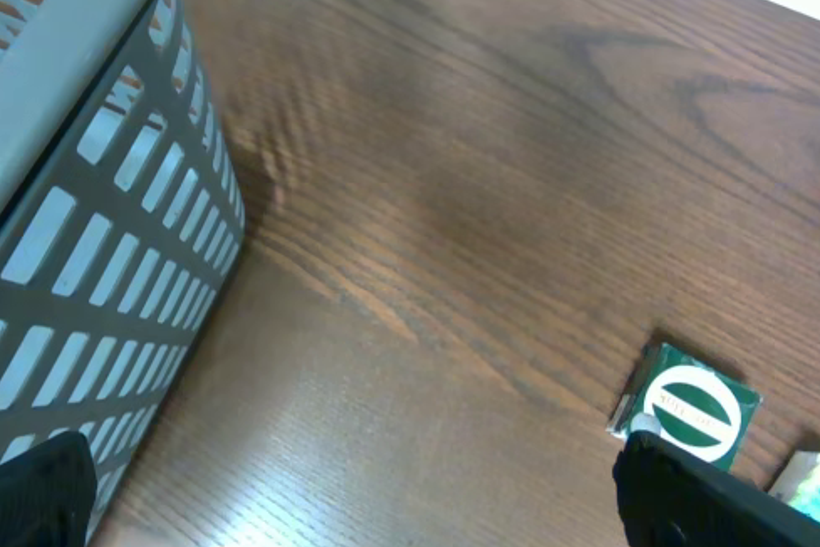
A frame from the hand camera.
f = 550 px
> Estimate the sideways and vertical offset of the grey plastic lattice basket at (61, 255) from the gripper's line of sight.
Translate 8 cm to the left and 1 cm up.
> How far ahead of your fingertips is the grey plastic lattice basket at (61, 255), counting only the way the gripper faces?
Roughly 7 cm ahead of the tips.
